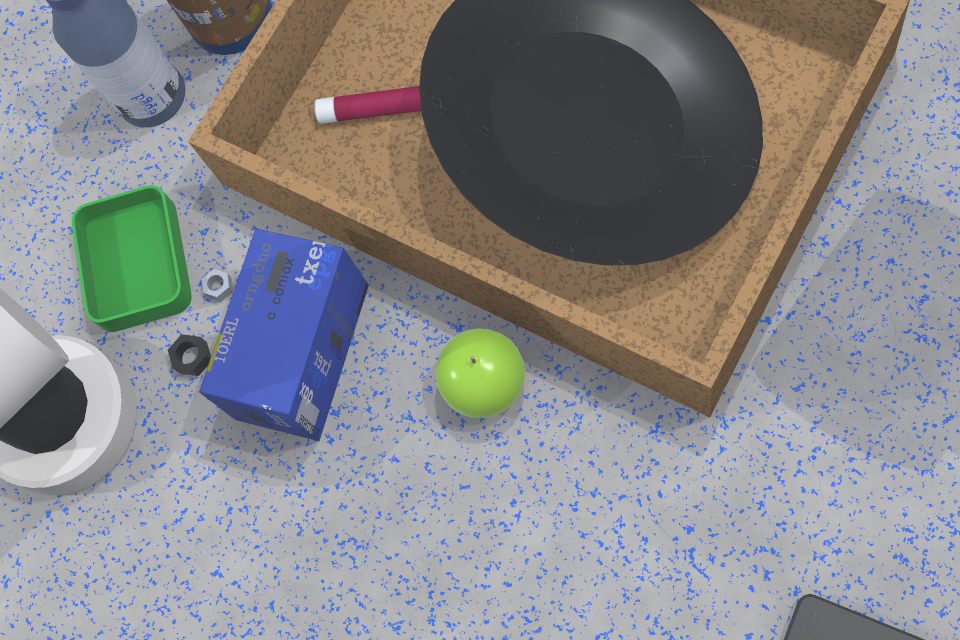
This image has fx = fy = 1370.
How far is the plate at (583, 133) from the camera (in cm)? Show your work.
Actual size ≈ 24.0 cm
Endpoints: (427, 133), (762, 133)
Apparent size = 762 − 427 = 335 px
Depth = focal length × actual size ÷ apparent size = 1370 × 24.0 ÷ 335 = 98.1 cm
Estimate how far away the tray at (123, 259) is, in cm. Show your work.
Actual size ≈ 8.0 cm
Endpoints: (78, 268), (183, 249)
Apparent size = √((183 − 78)² + (268 − 249)²) = 107 px
Depth = focal length × actual size ÷ apparent size = 1370 × 8.0 ÷ 107 = 102.4 cm
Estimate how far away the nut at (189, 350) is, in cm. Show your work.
Actual size ≈ 2.7 cm
Endpoints: (186, 373), (191, 336)
Apparent size = √((191 − 186)² + (373 − 336)²) = 37 px
Depth = focal length × actual size ÷ apparent size = 1370 × 2.7 ÷ 37 = 100.0 cm
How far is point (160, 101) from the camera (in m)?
1.026
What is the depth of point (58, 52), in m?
1.084
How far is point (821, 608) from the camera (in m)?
0.855
